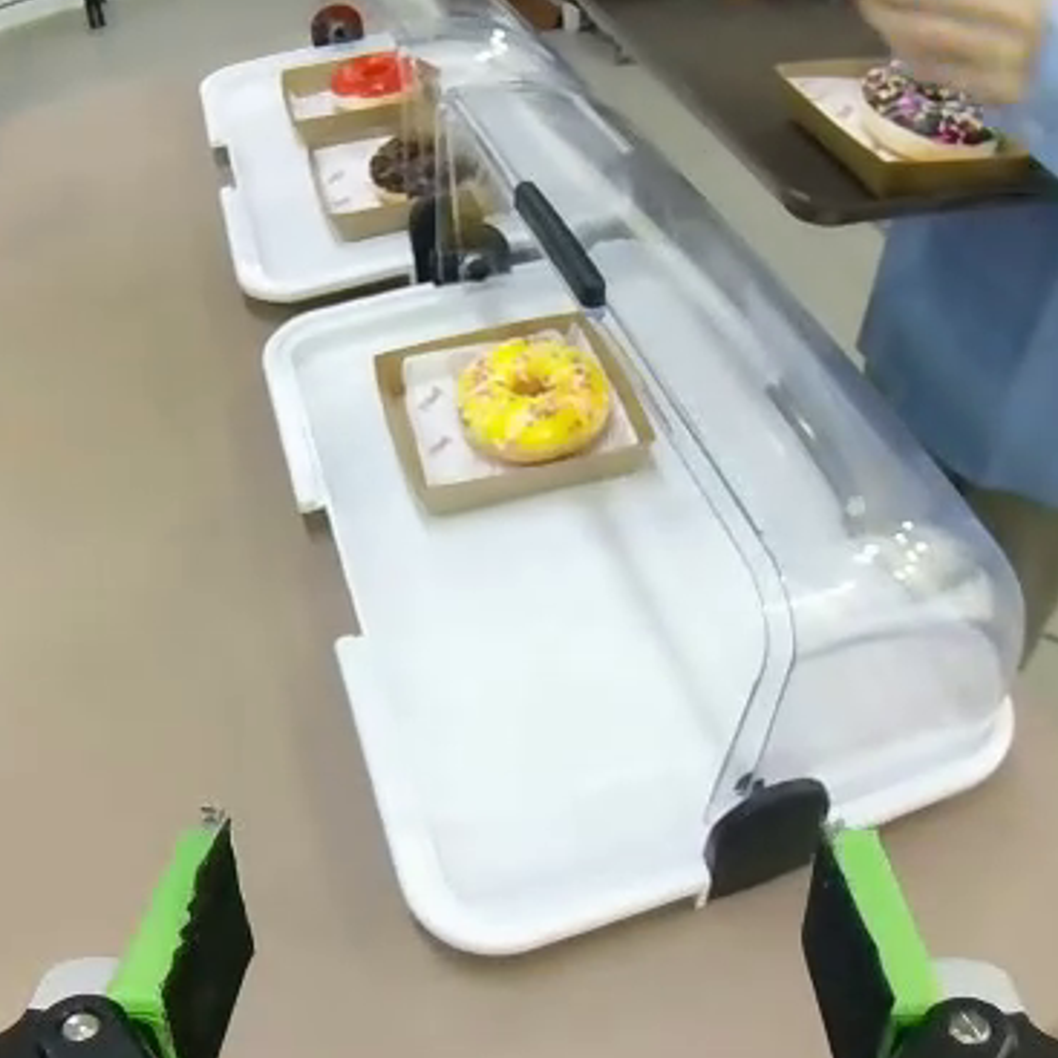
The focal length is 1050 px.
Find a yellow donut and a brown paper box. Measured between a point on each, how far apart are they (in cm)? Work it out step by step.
Yellow donut: at (529, 396), depth ≈ 62.9 cm
Brown paper box: at (523, 482), depth ≈ 60.5 cm
Offset across the image ≈ 5.5 cm
Depth offset = 62.9 - 60.5 = 2.4 cm
Straight-line distance = sqrt(offset across the image^2 + depth offset^2) = sqrt(5.5^2 + 2.4^2) = 6.0 cm
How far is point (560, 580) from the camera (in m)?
0.57
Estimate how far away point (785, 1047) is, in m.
0.41
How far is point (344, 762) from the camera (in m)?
0.52
